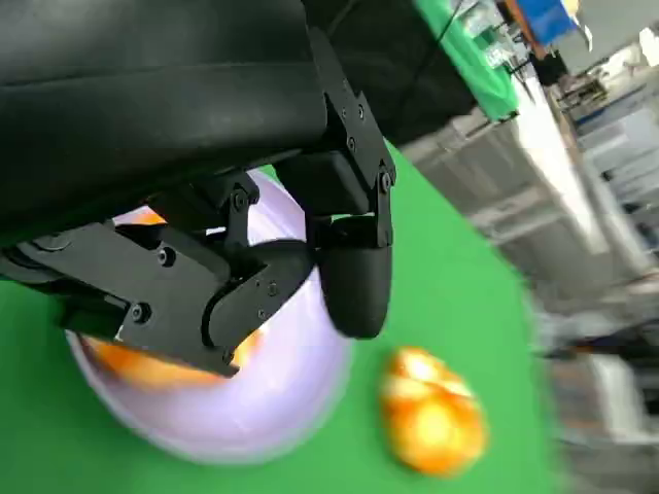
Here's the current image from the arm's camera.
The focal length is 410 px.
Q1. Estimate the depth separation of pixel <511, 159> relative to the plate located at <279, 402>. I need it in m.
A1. 0.894 m

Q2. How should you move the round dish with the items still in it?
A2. Keep it level and move slowly

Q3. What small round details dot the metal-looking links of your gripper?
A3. Screw or bolt heads

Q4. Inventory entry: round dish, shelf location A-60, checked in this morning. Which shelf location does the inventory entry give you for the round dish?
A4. A-60

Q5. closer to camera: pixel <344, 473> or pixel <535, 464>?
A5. Pixel <344, 473>

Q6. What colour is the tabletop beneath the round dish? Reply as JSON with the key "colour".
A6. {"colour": "green"}

